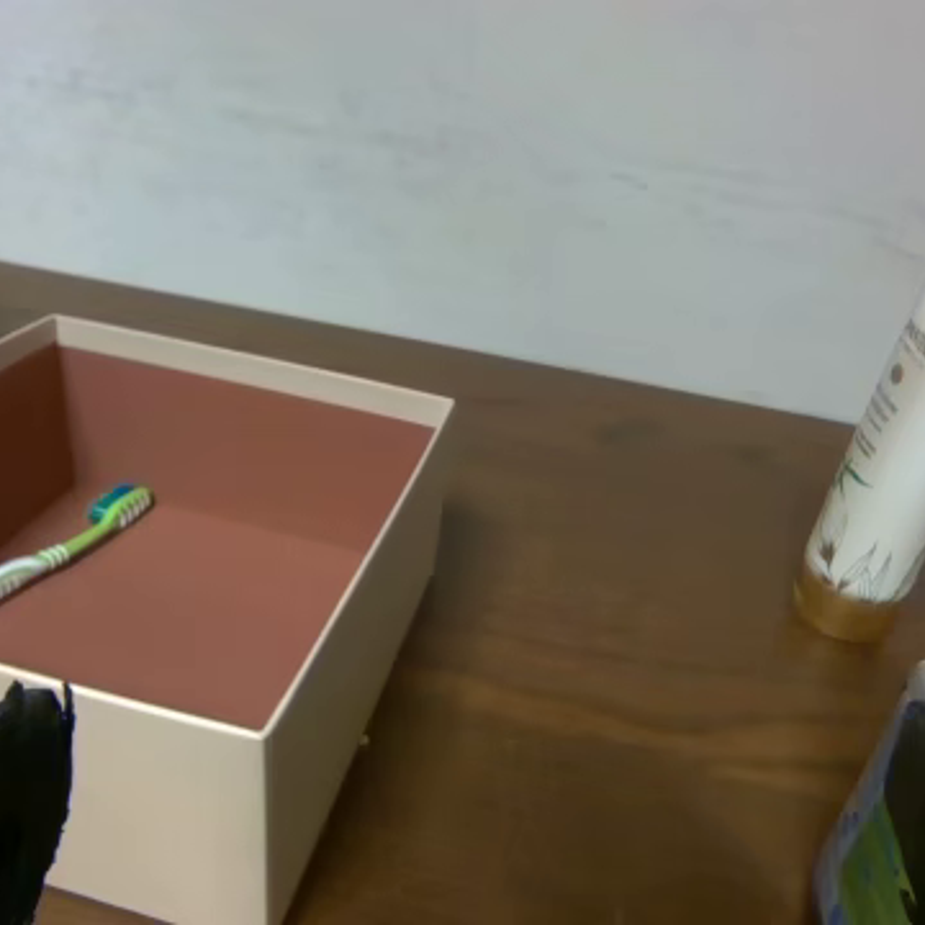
Q: Does the tube fall inside the left half of the frame?
A: No.
Q: For the shortest reach from an image edge to the tube, should the arm enter from the left or right edge?
A: Right.
